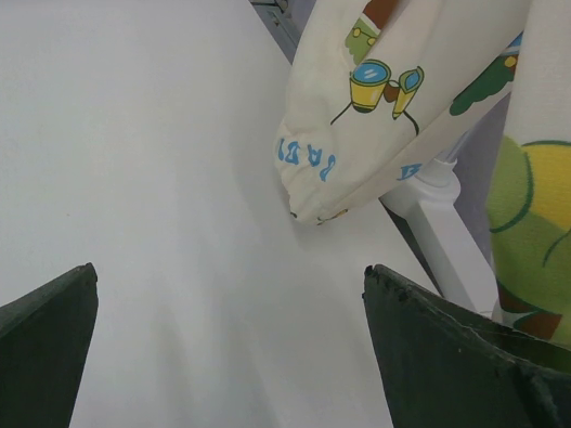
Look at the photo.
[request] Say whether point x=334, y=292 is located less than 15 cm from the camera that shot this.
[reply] No.
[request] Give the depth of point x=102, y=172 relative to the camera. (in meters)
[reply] Point x=102, y=172 sits about 0.292 m away.
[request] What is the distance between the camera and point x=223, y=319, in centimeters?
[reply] Estimated at 25.3 cm.
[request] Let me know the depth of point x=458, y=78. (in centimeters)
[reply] Roughly 19.3 cm from the viewpoint.
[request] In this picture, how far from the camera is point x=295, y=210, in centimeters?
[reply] Estimated at 26.2 cm.
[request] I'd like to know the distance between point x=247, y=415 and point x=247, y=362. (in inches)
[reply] Looks like 1.1 in.
